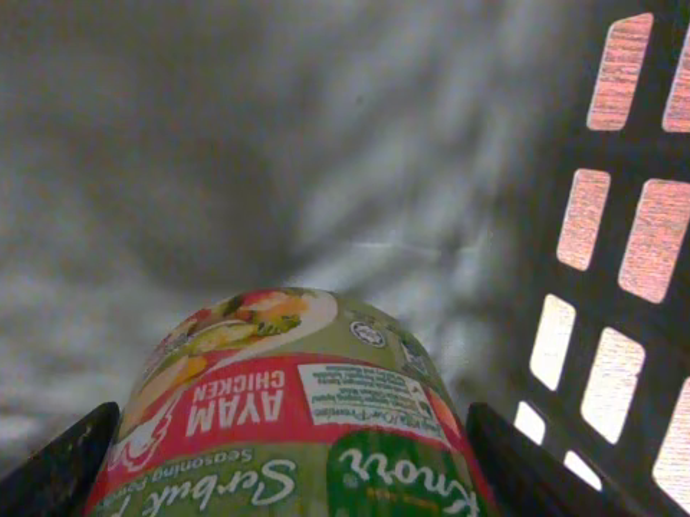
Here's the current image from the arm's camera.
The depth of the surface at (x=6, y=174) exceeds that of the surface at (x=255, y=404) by 6.9 cm.
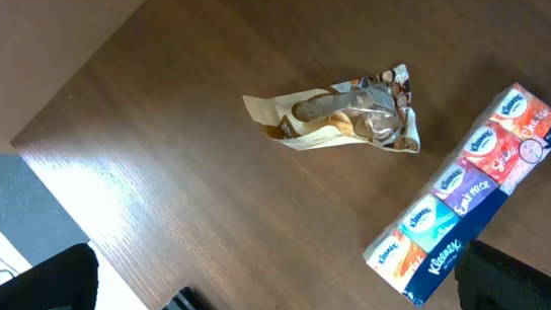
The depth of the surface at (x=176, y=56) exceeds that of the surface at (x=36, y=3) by 9.1 cm.
